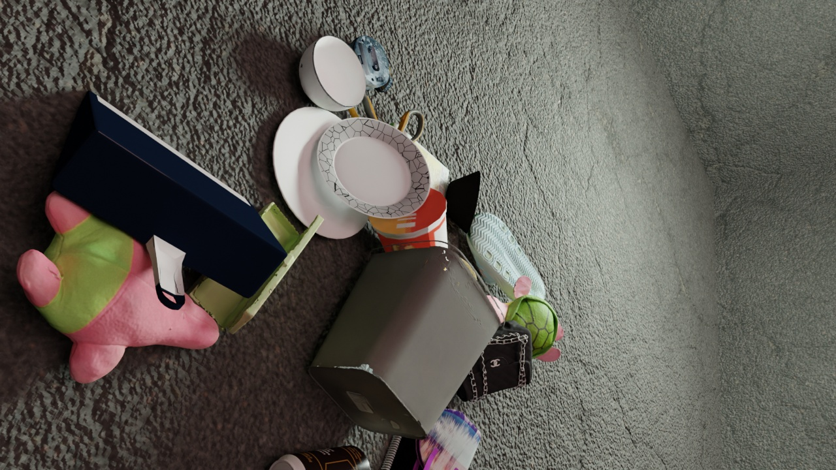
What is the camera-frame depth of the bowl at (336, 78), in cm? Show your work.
Opposite edges: (332, 36), (332, 111)
Real span parallel to the image plane ≈ 11.8 cm
Apparent span = 111 - 36 = 75 px
Focal length ≈ 600 px
Depth = focal length · real span / apparent span = 600 · 11.8 / 75 = 94.4 cm
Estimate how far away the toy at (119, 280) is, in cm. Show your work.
Opposite edges: (48, 194), (201, 349)
Real span parallel to the image plane ≈ 22.5 cm
Apparent span = √((201 - 48)² + (349 - 194)²) = 218 px
Depth = focal length · real span / apparent span = 600 · 22.5 / 218 = 61.9 cm
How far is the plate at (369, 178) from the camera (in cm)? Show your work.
Opposite edges: (318, 168), (428, 168)
Real span parallel to the image plane ≈ 17.4 cm
Apparent span = 428 - 318 = 110 px
Depth = focal length · real span / apparent span = 600 · 17.4 / 110 = 94.9 cm
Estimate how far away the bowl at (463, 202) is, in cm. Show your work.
Opposite edges: (475, 171), (465, 233)
Real span parallel to the image plane ≈ 12.0 cm
Apparent span = √((475 - 465)² + (233 - 171)²) = 63 px
Depth = focal length · real span / apparent span = 600 · 12.0 / 63 = 114.3 cm
